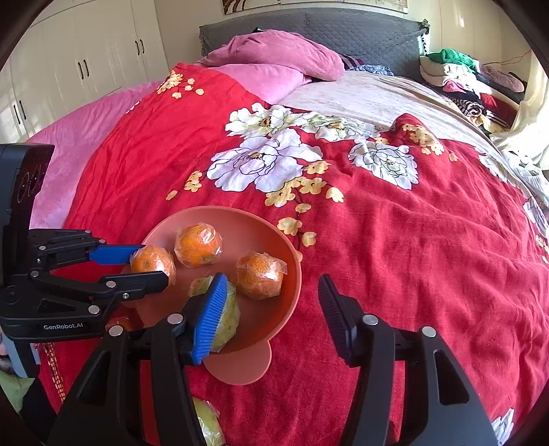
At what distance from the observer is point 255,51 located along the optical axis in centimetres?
56.4

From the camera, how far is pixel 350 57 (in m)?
1.089

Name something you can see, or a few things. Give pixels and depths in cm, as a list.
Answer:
- green fruit (230, 309): 13.4 cm

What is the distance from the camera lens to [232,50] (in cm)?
59.4

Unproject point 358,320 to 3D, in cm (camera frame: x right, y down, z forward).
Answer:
(3.5, 3.8, 7.4)

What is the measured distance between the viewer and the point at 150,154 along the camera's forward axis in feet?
1.007

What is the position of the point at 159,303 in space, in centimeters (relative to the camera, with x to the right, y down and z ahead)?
(-10.0, 6.9, 15.9)

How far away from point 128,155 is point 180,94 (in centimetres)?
15.4

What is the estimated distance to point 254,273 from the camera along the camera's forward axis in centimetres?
14.9

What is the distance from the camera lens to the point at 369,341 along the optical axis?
0.063m

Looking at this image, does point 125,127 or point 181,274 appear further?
point 125,127

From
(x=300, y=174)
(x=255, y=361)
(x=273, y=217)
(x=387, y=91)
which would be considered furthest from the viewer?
(x=387, y=91)

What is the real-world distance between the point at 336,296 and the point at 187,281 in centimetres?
13.8

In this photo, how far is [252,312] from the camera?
150mm

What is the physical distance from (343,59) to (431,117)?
1057 mm

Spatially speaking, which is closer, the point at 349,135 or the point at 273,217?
the point at 273,217

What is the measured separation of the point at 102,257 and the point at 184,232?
0.083m

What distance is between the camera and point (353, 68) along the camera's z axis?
1128 mm
